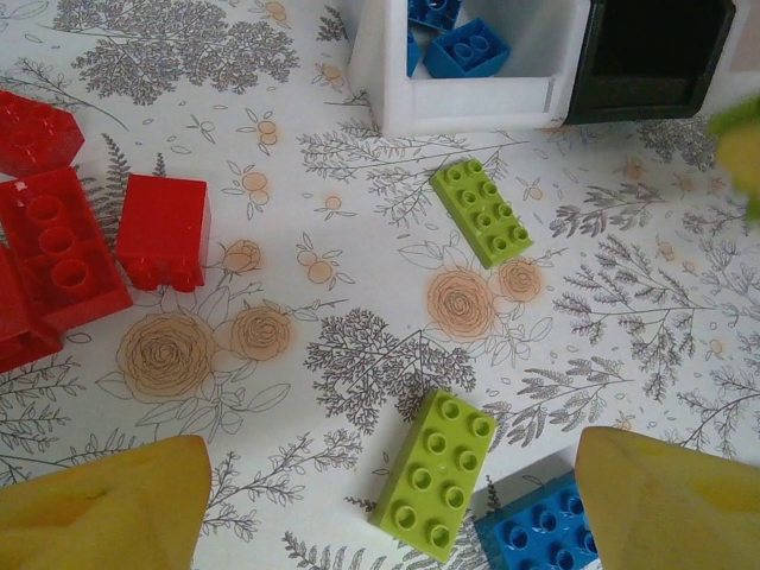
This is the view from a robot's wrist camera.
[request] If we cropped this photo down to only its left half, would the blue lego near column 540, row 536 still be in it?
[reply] No
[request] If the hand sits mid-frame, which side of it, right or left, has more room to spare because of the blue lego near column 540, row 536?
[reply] Left
